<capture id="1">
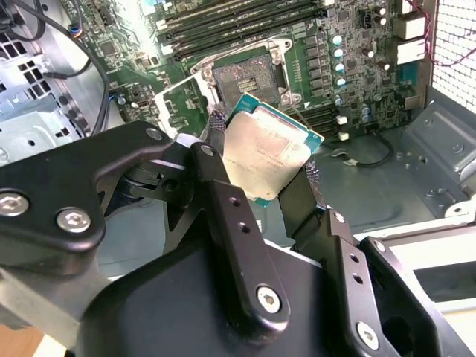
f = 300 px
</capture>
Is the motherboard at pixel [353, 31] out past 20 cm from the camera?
Yes
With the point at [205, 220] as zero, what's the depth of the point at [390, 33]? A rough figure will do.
Estimated 19 cm.
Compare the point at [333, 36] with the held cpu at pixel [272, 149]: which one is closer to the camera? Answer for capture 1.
That would be the held cpu at pixel [272, 149].
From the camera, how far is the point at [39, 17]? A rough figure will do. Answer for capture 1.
The point at [39, 17] sits about 25 cm away.
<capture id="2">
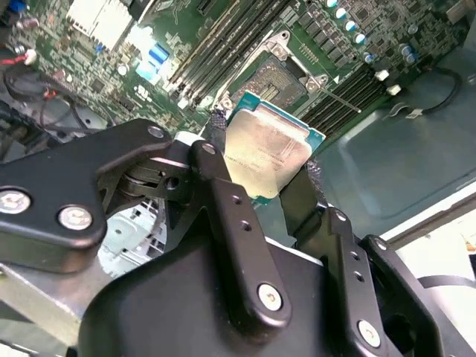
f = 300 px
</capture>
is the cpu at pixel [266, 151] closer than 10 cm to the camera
No
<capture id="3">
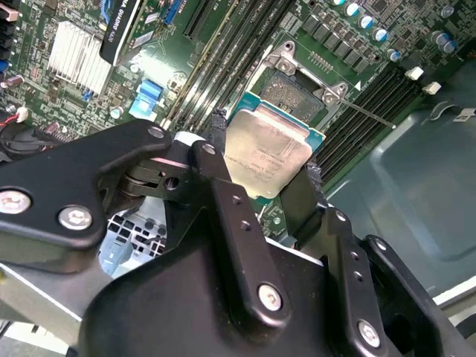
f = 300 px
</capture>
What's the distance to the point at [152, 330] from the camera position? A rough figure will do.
Approximately 5 cm.
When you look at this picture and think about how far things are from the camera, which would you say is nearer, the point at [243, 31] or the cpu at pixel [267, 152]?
It's the cpu at pixel [267, 152].
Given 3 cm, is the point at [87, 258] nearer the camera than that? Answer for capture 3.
No
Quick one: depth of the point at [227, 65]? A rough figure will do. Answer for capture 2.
The camera is 28 cm from the point at [227, 65].
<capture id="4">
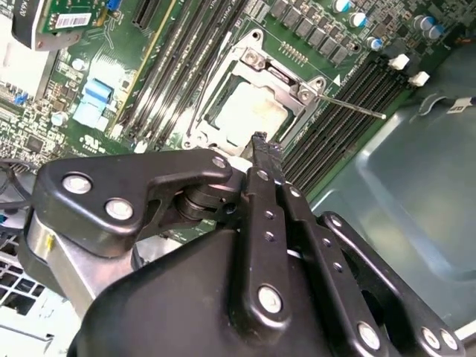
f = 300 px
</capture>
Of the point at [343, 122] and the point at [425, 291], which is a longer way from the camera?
My answer is the point at [343, 122].
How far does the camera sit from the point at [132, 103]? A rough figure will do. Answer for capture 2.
It's roughly 31 cm from the lens.
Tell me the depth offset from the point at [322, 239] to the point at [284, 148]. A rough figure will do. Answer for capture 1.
It's 3 cm deeper.
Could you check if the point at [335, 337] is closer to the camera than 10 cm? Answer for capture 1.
Yes
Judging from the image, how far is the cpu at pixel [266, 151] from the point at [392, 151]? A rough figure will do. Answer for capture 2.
About 16 cm apart.
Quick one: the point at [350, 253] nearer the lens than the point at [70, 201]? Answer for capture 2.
No
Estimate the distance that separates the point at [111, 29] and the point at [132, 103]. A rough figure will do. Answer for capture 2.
Straight line: 7 cm.
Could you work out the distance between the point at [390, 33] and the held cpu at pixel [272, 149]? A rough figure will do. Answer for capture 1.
It's about 22 cm.
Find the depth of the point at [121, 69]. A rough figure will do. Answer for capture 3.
Looks like 24 cm.
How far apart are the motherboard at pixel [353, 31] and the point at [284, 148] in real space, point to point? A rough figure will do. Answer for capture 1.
They're about 20 cm apart.
